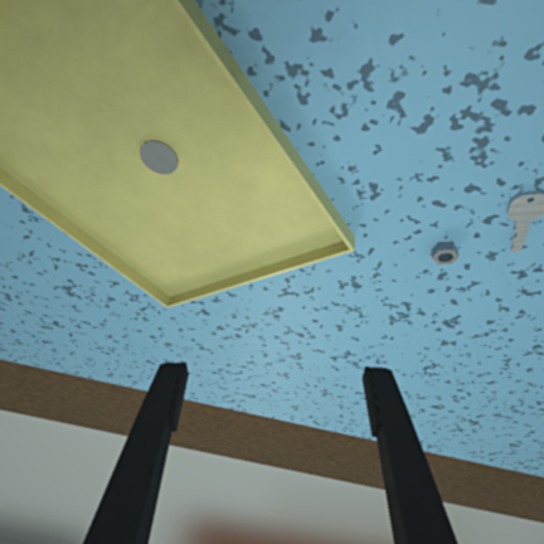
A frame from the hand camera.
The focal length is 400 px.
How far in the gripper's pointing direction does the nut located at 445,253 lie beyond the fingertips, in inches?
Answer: The nut located at 445,253 is 6.8 in ahead.
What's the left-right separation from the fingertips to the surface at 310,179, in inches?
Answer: Around 0.8 in to the right.
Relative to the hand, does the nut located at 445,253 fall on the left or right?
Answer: Right for the nut located at 445,253.
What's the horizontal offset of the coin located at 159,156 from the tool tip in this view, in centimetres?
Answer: 7.9 cm to the left to line up with the coin located at 159,156.
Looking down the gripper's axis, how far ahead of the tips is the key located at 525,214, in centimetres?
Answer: About 15.5 cm, forward only.
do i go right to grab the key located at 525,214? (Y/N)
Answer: Y
